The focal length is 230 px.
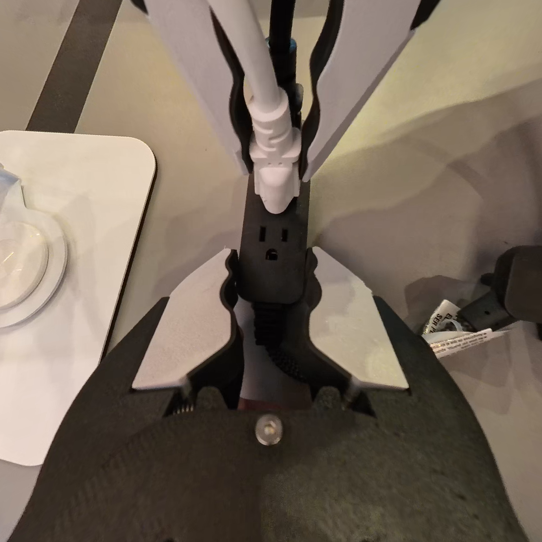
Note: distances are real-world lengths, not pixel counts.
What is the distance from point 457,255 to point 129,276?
0.217m

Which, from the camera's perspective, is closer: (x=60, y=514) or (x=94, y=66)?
(x=60, y=514)

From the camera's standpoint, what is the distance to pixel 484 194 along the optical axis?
0.488 feet

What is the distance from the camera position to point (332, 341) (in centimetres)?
7.3

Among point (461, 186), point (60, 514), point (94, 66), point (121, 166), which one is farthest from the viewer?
point (94, 66)

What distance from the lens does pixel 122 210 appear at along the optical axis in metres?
0.167

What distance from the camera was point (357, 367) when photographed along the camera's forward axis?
65 mm

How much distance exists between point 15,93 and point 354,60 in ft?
1.027

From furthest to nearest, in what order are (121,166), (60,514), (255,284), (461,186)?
(121,166)
(461,186)
(255,284)
(60,514)

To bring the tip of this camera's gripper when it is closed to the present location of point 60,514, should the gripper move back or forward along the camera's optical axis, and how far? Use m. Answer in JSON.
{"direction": "back", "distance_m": 0.104}

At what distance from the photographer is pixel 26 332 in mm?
153

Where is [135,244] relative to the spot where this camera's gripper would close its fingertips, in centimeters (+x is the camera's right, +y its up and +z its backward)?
(-9.8, 0.8, -2.2)

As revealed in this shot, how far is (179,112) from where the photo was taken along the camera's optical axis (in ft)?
0.612

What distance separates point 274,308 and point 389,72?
0.202 meters

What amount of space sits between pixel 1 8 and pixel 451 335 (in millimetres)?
496

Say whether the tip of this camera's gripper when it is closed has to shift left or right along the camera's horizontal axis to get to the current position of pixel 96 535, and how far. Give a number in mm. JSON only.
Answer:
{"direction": "left", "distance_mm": 28}

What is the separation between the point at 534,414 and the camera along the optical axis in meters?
0.121

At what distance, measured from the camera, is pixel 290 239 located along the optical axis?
130 millimetres

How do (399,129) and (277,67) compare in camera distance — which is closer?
(277,67)

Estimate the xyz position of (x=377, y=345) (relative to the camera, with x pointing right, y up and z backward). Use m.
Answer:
(0.033, -0.023, -0.071)

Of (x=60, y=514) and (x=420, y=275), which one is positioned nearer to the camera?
(x=60, y=514)

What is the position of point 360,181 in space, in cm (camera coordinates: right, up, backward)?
(6.3, 6.3, -15.9)

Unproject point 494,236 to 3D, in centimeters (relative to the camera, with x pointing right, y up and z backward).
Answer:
(14.0, 2.1, -14.2)

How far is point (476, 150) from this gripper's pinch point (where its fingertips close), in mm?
158

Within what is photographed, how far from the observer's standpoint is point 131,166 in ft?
0.573

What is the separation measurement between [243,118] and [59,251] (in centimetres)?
16.0

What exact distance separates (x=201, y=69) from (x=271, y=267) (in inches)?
3.37
